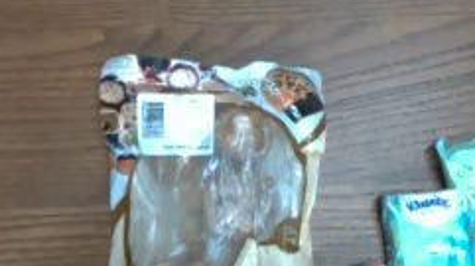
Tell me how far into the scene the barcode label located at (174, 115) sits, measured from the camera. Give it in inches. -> 16.2 in
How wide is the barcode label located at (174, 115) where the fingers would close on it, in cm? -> 4.7 cm
